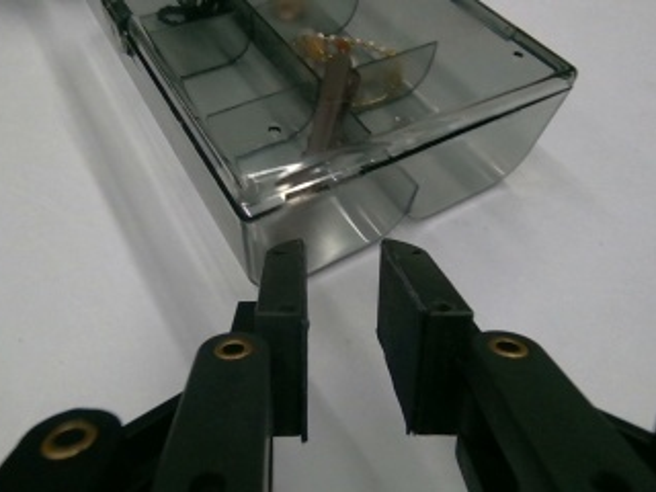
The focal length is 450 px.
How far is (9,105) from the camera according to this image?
0.185 meters

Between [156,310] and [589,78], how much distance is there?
23.8 cm

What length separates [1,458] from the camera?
4.45 inches

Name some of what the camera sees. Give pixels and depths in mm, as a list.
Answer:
- slim dark strip (333,97): 164 mm

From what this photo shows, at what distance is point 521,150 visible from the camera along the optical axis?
0.171m

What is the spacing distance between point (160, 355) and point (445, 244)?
10.6cm

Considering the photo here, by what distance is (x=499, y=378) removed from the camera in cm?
6.4

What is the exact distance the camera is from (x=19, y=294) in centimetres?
13.8

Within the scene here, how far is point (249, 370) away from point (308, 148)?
0.132 metres

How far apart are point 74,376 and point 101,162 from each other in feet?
0.283

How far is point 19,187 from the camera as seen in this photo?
162mm

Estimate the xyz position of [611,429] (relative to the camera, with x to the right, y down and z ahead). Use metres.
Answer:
(0.034, 0.022, 0.055)

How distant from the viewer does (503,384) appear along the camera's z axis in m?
0.062

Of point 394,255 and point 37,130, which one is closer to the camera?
point 394,255

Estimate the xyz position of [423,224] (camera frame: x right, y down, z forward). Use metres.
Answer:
(0.036, -0.008, 0.172)

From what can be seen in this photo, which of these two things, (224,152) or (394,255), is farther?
(224,152)

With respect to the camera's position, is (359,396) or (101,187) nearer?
(359,396)

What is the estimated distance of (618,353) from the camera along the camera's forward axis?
0.493 feet
